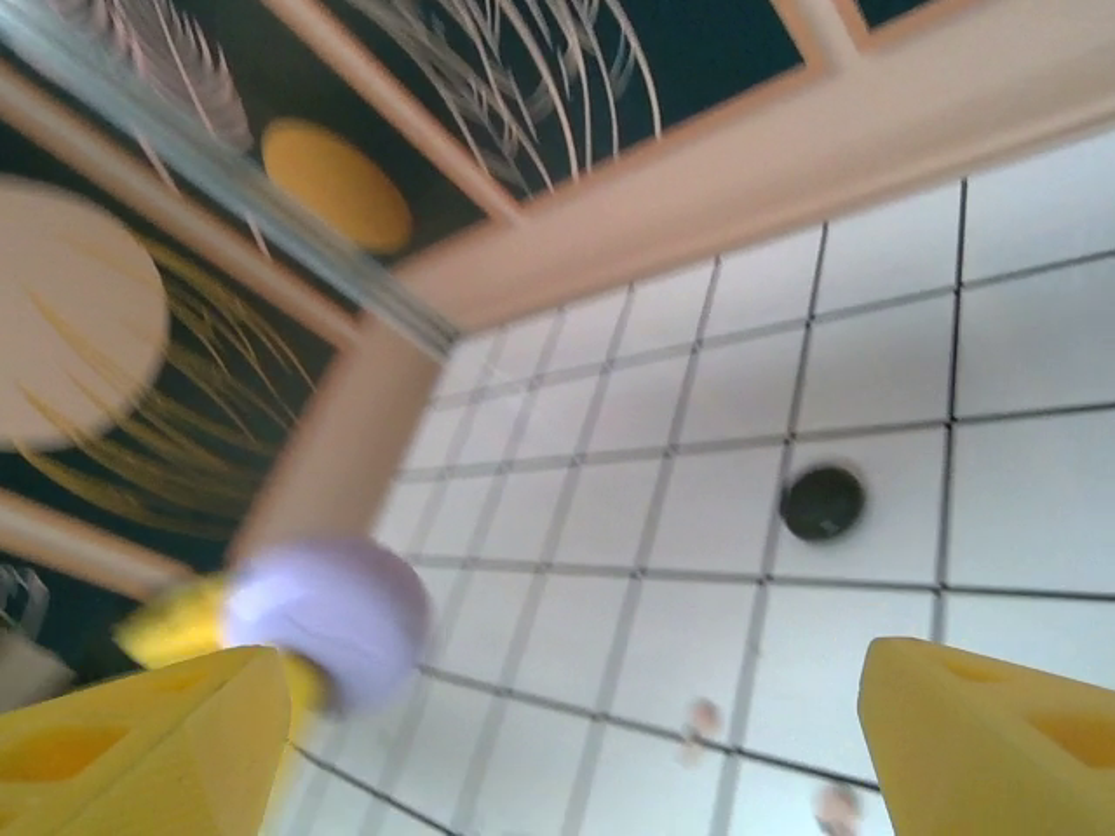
At which pixel can you see the dark disc, and how far away, in centimetres? (x=823, y=500), 40.3 cm
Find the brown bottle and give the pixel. No brown bottle in view.
